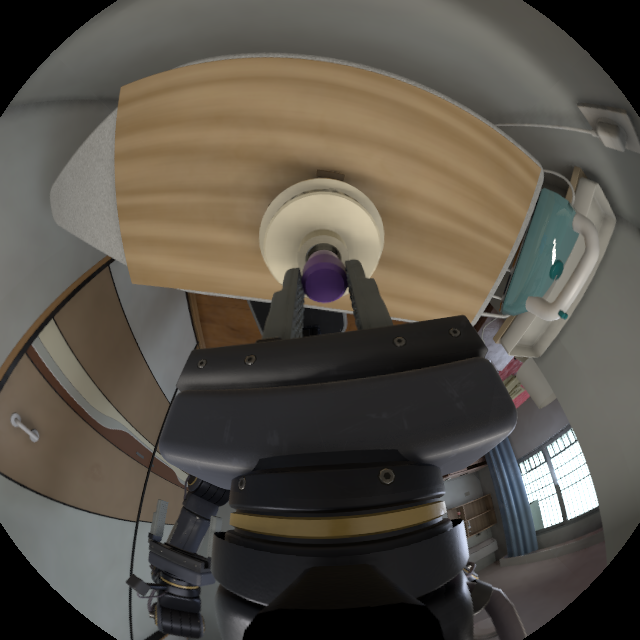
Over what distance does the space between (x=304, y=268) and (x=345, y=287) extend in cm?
3.1

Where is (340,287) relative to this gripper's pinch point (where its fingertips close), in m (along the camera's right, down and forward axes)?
(0.011, 0.010, -0.009)

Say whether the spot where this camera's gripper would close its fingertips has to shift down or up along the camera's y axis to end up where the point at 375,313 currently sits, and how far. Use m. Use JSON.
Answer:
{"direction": "down", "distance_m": 0.029}

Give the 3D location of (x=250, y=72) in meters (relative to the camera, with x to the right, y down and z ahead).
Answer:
(-0.081, -0.287, 0.142)

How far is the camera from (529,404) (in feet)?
7.451

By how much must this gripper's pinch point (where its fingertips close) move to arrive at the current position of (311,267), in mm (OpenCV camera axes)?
(-8, -2, -16)

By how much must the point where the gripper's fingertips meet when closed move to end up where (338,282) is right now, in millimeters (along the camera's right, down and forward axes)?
(9, 7, -12)

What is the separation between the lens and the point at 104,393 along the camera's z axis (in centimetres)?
53.8

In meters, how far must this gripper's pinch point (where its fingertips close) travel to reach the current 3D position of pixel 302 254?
0.032

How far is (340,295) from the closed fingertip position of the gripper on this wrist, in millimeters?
19

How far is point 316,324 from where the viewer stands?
46.90 inches

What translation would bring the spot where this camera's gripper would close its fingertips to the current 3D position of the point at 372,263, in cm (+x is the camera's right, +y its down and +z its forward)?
(4.5, -2.1, 4.1)

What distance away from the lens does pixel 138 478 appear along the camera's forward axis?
0.652 meters

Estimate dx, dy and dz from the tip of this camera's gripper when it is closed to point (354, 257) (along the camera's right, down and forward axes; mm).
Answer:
(28, -25, 38)

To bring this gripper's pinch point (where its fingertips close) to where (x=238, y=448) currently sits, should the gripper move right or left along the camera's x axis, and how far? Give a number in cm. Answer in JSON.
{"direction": "left", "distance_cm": 2.4}

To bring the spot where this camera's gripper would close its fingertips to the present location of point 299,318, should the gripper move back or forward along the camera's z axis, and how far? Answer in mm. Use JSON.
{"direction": "back", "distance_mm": 31}

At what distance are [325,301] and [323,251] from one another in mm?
39

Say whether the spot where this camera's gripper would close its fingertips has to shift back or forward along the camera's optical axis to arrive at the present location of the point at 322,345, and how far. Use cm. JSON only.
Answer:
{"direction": "back", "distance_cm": 8.5}

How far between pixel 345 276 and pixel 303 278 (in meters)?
0.028

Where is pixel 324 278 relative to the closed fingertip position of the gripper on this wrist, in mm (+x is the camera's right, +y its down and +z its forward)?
(0, 5, -14)
